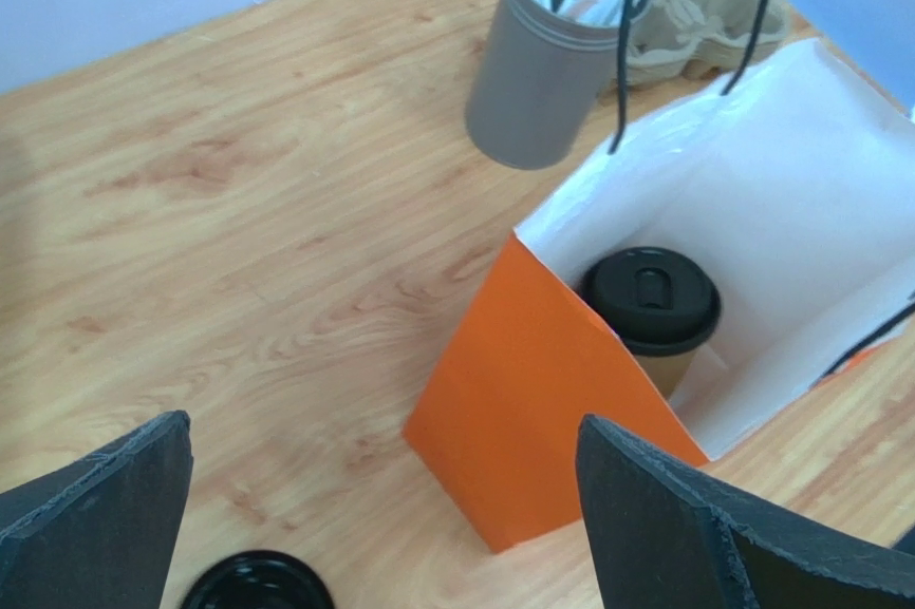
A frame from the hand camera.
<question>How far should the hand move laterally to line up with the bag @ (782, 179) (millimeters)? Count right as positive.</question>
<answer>219</answer>
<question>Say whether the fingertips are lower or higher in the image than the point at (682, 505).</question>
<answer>higher</answer>
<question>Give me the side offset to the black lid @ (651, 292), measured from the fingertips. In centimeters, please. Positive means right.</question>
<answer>16.7</answer>
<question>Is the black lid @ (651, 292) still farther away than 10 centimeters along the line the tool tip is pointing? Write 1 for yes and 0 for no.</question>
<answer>1</answer>
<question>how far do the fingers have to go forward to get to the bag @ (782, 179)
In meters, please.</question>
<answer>0.236</answer>
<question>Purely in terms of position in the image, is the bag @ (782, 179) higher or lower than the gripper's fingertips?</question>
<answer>higher</answer>
